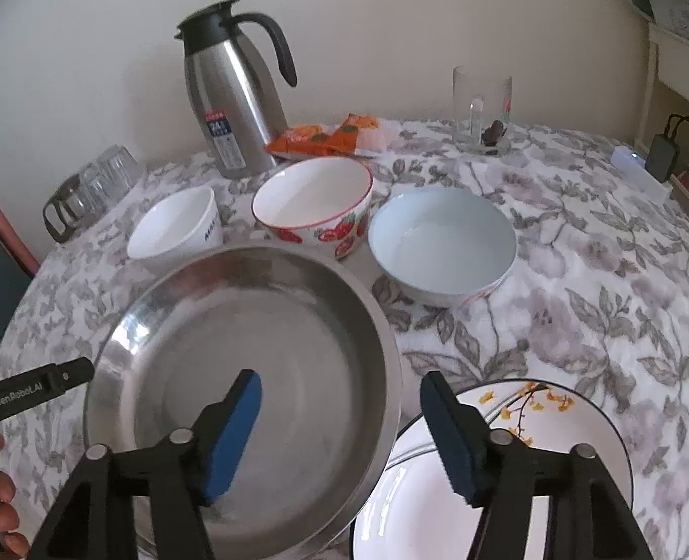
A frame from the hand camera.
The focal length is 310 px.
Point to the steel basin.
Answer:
(x=251, y=321)
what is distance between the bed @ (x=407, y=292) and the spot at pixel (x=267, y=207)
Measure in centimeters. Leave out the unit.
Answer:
No bed visible
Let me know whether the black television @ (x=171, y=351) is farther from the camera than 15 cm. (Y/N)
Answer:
Not visible
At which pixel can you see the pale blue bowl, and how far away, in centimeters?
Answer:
(x=443, y=245), 25.3 cm
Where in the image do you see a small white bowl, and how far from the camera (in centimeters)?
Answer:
(x=175, y=230), 35.4 cm
